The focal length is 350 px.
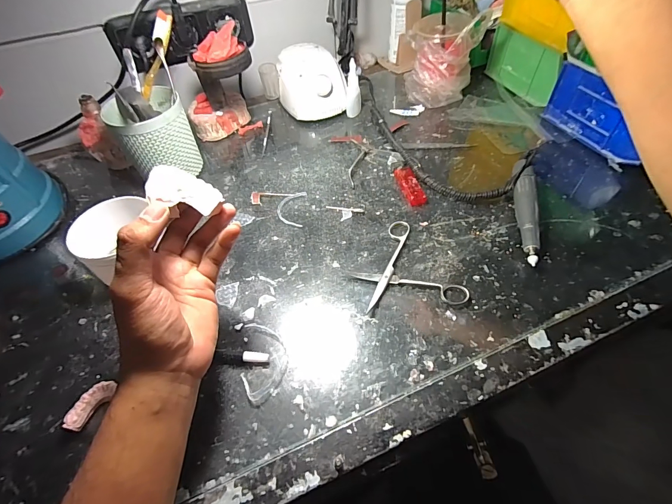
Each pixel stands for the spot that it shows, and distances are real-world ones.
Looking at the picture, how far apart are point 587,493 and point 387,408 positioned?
1040 millimetres

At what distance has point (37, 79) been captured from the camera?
624 mm

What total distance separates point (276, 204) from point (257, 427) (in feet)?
0.924

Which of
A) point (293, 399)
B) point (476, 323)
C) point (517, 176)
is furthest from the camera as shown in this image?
point (517, 176)

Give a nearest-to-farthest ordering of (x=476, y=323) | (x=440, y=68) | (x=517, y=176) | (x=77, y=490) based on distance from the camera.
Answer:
(x=77, y=490)
(x=476, y=323)
(x=517, y=176)
(x=440, y=68)

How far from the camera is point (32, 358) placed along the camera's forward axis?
0.355 meters

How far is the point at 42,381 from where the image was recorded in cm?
34.2

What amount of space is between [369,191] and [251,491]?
36.3 cm

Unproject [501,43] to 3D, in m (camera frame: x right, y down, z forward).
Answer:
(0.297, -0.374, 0.622)

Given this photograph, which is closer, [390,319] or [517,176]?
[390,319]

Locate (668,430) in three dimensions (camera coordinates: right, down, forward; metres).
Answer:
(0.807, 0.435, 0.843)

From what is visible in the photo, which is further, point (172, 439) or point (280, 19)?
point (280, 19)

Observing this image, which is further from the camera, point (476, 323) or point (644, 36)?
point (476, 323)

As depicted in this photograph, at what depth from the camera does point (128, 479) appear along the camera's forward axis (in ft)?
0.695

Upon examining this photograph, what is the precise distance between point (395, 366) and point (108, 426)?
0.228 m

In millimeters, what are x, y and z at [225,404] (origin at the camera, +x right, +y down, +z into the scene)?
(-101, 139, 315)

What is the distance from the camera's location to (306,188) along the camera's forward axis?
495 mm

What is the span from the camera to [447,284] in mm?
380

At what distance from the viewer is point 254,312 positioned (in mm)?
372

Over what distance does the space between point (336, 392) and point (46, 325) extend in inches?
12.96

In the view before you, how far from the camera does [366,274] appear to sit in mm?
391

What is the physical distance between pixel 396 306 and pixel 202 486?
9.19 inches

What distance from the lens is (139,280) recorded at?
22.2 centimetres
